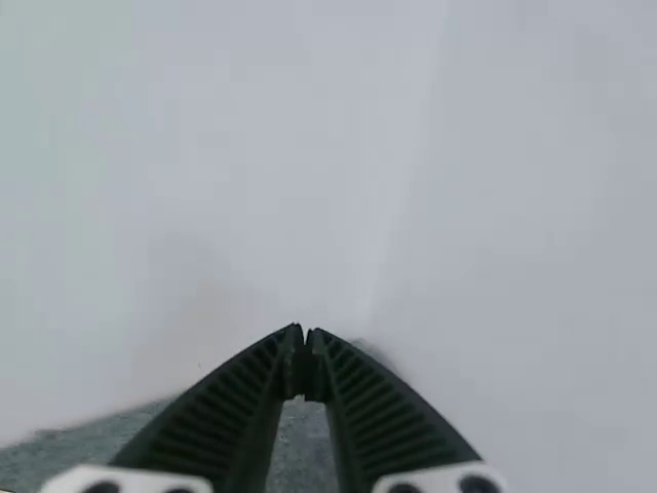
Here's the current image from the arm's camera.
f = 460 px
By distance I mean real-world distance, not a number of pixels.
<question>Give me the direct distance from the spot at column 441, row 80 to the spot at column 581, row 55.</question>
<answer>Roughly 11.8 cm.</answer>
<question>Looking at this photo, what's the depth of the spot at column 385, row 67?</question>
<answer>Roughly 38.6 cm.</answer>
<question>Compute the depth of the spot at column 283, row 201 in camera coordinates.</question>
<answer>Roughly 39.7 cm.</answer>
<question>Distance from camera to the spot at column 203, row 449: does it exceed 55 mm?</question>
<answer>Yes.</answer>
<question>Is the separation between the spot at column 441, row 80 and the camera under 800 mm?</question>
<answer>Yes.</answer>
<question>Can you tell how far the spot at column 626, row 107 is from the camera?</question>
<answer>Roughly 28.7 cm.</answer>
